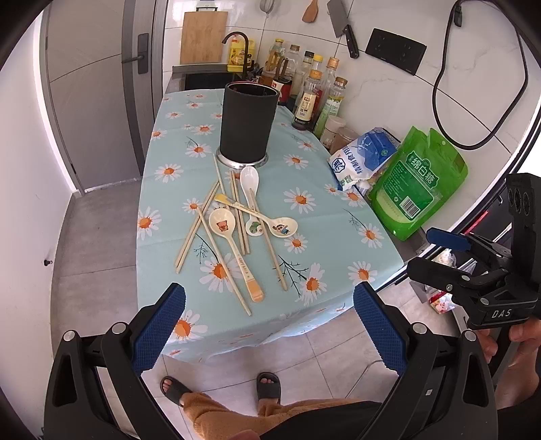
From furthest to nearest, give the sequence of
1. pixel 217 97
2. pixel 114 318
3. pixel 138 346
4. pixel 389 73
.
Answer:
pixel 114 318 → pixel 217 97 → pixel 389 73 → pixel 138 346

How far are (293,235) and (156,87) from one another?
1.32 m

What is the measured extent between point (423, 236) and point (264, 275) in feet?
1.14

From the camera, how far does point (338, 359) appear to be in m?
0.99

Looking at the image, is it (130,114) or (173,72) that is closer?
(173,72)

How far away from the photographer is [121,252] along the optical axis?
3.632 feet

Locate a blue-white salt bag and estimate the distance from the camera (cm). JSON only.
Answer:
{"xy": [363, 160], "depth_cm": 43.5}

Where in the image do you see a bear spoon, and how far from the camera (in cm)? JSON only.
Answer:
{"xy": [222, 222], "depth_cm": 33.0}

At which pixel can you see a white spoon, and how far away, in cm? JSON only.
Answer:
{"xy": [249, 180], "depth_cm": 38.3}

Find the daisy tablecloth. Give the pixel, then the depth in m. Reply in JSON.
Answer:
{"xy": [331, 237], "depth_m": 0.361}

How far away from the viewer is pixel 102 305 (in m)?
0.87

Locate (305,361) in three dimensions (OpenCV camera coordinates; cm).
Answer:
(18.6, 74.2, 96.3)

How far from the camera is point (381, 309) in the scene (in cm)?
7.7

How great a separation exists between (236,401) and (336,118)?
1.26m

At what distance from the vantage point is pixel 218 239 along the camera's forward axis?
0.31m

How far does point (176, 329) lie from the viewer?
22.0 centimetres

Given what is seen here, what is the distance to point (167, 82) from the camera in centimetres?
95.4

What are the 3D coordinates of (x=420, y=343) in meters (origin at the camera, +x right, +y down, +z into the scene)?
(0.055, 0.043, 0.053)

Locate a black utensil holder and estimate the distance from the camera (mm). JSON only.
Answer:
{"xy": [247, 123], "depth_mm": 349}

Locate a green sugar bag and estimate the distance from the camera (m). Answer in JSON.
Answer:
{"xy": [417, 184], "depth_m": 0.334}

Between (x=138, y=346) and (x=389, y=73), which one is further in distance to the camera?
(x=389, y=73)

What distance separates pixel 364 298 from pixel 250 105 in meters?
0.34

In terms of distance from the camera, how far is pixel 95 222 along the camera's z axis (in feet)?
3.81
